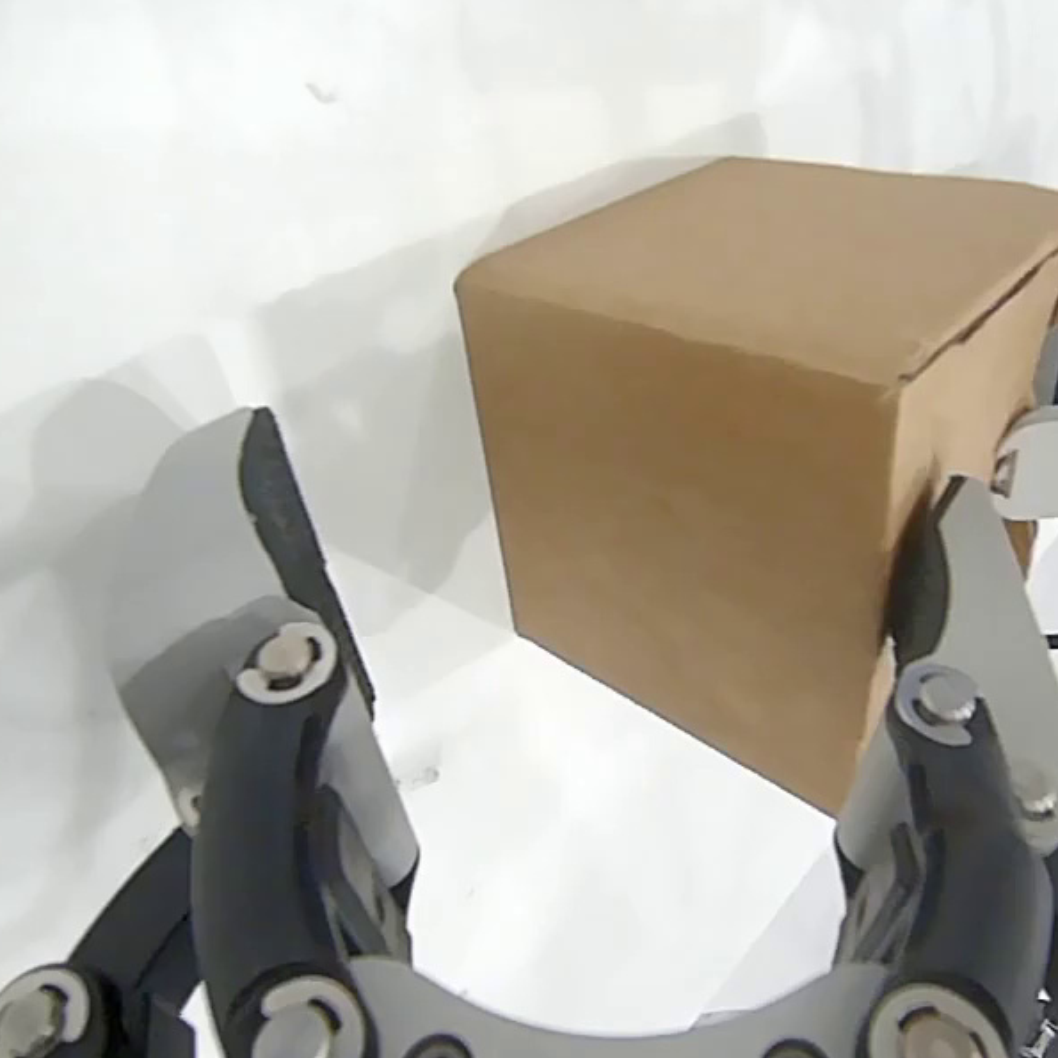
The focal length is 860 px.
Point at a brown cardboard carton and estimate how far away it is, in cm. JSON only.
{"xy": [733, 370], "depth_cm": 11.2}
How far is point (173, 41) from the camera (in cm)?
10.0
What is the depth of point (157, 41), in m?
0.099
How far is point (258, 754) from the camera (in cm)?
7.7
